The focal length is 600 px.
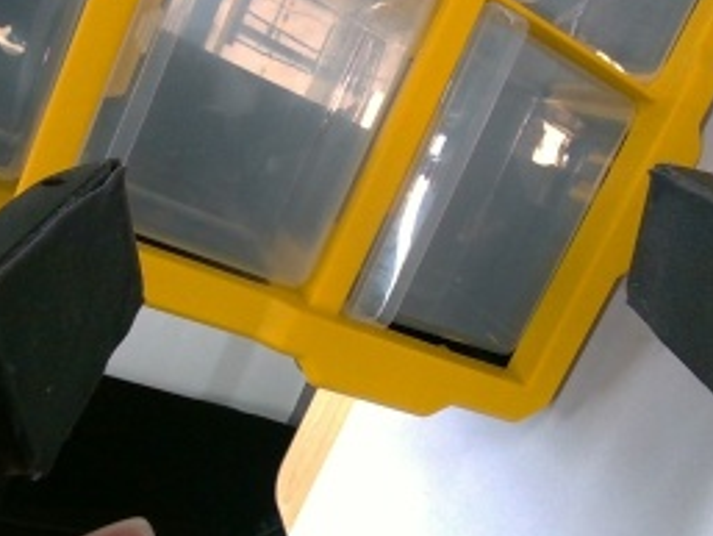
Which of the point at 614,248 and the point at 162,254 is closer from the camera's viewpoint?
the point at 162,254

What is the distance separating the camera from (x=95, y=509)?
114.9 centimetres

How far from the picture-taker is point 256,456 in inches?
51.61

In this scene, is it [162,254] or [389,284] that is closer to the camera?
[162,254]

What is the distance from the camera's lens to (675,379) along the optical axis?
0.212 metres

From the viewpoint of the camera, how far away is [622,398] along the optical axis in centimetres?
22.9

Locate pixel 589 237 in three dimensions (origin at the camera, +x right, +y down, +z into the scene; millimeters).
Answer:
(90, -12, 234)

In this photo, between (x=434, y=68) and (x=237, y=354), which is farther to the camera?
(x=237, y=354)

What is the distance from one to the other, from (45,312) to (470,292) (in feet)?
0.571

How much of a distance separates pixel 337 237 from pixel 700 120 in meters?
0.155

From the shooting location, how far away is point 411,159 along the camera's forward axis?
0.655ft

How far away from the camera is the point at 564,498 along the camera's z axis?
23.6cm

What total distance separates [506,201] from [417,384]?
0.075 meters

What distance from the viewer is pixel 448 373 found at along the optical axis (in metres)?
0.225

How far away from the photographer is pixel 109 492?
116.6 centimetres

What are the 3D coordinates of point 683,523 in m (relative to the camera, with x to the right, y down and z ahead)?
(0.104, 0.081, 0.194)

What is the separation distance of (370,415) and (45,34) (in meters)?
0.284
